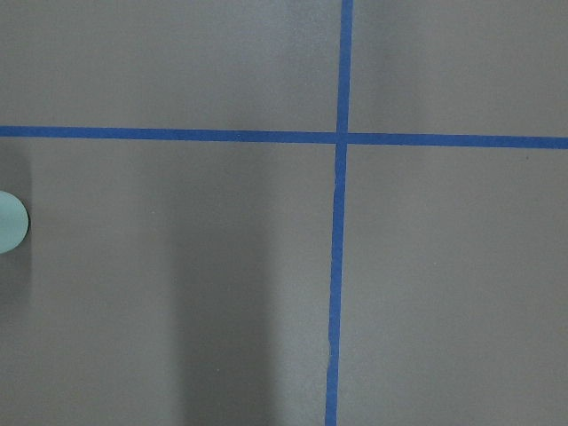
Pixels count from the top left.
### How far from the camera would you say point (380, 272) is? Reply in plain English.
Looks like 14.4 inches.

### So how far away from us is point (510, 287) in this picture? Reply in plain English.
Roughly 14.1 inches from the viewpoint.

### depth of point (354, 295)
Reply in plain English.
14.5 inches, roughly.

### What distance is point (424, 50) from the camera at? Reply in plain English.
About 14.2 inches from the camera.

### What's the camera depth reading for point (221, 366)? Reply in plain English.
I'd estimate 14.8 inches.

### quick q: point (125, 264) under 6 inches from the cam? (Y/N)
N

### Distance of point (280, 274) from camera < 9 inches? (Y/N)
N

